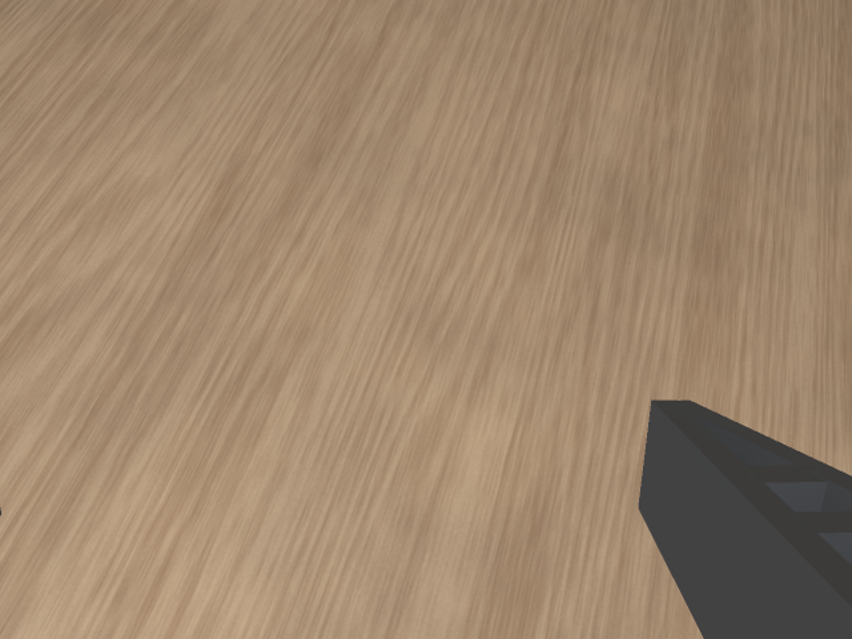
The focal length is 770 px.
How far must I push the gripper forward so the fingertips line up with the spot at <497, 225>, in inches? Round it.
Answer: 6in.
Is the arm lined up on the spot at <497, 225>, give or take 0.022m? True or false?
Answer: False.
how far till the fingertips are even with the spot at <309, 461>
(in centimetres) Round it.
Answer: 9cm.
